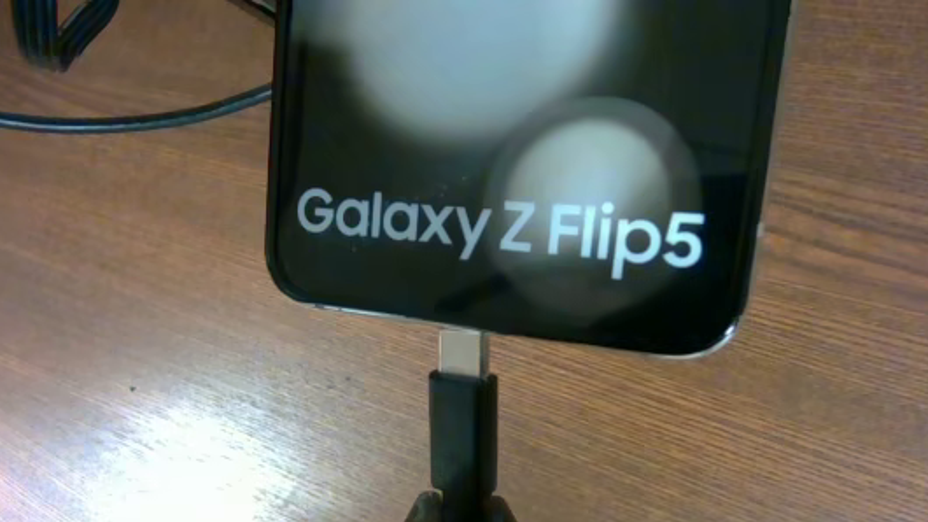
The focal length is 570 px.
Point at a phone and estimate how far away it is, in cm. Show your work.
Pixel: (520, 141)
Endpoints: (272, 156), (763, 180)
Size in pixels = √((763 - 272)² + (180 - 156)²) = 492 px
True size ≈ 6.8 cm
Depth = focal length × true size / size in pixels = 570 × 6.8 / 492 = 7.9 cm
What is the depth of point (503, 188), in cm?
7.7
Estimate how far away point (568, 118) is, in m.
0.074
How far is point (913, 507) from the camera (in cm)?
21.0
